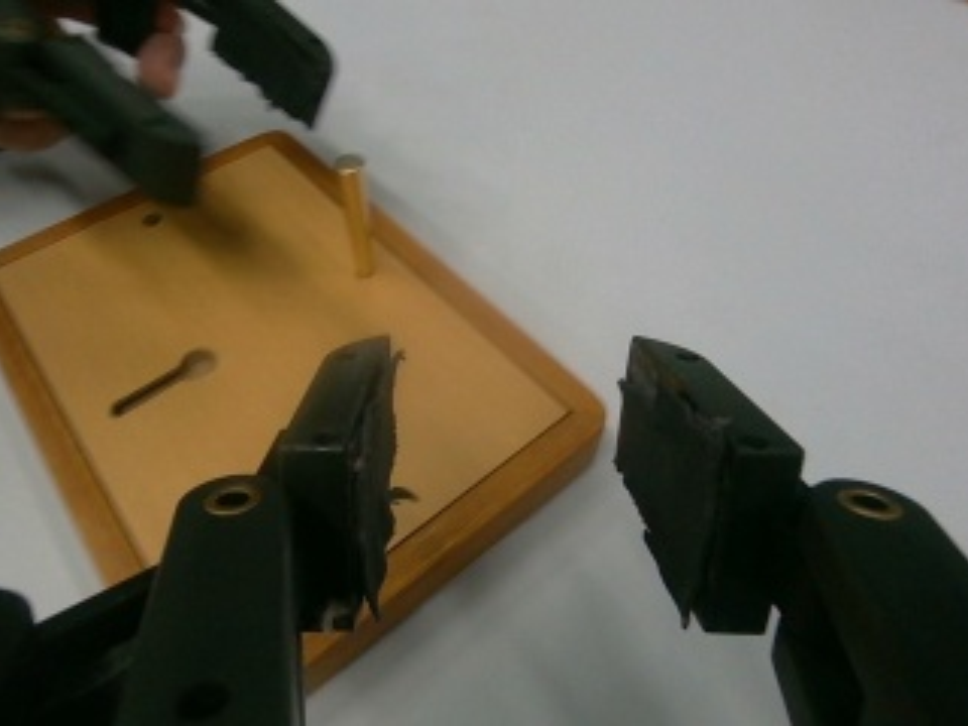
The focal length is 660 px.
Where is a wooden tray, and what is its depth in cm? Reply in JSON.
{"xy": [143, 282], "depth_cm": 20.1}
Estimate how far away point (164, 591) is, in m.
0.06
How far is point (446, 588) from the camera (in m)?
0.16
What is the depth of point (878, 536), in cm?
6.4
